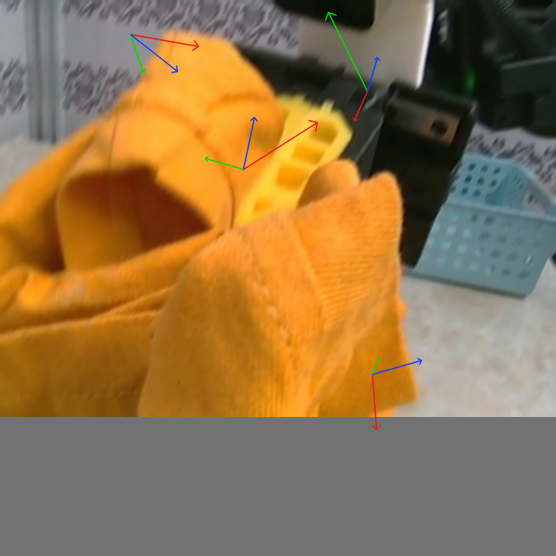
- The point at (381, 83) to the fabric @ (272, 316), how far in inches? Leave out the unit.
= 7.1
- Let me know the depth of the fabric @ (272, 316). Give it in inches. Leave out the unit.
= 2.4
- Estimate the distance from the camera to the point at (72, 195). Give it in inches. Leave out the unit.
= 4.7
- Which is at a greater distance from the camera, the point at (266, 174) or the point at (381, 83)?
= point at (381, 83)
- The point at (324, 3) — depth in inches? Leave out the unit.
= 7.7
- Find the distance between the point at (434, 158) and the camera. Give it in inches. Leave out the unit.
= 8.6
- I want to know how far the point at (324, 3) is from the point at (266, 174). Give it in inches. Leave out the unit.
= 2.6
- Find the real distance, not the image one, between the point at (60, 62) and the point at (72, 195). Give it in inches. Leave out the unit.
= 29.6
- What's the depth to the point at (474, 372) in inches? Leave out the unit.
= 15.8
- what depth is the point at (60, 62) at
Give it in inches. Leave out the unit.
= 31.1
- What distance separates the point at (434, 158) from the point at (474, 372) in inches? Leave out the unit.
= 9.6
